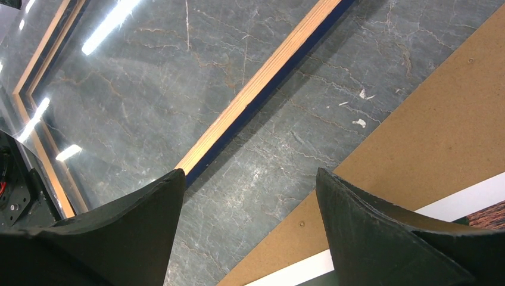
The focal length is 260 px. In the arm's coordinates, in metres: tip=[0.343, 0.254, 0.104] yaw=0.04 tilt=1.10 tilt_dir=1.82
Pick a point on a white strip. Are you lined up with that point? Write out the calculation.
White strip: at (483, 195)
Where the gripper would land if lowered vertically: (289, 179)
Offset right in the picture ≈ 0.138 m
Offset up in the picture ≈ -0.013 m
Picture right, in the arm's axes = (cos(yaw), sin(yaw)) = (cos(0.04), sin(0.04)) = (0.999, 0.040)
Picture up, in the arm's axes = (-sin(yaw), cos(yaw)) = (-0.040, 0.999)
Move = offset right × picture right + offset up × picture up = 0.138 × (0.999, 0.040) + (-0.013) × (-0.040, 0.999) = (0.138, -0.007) m
New position = tip + move = (0.343, 0.254) + (0.138, -0.007) = (0.481, 0.247) m
Length of the move = √(0.138² + (-0.007)²) = 0.138 m
Lined up (within 0.02 m)? 0.138 ≥ 0.02, so no
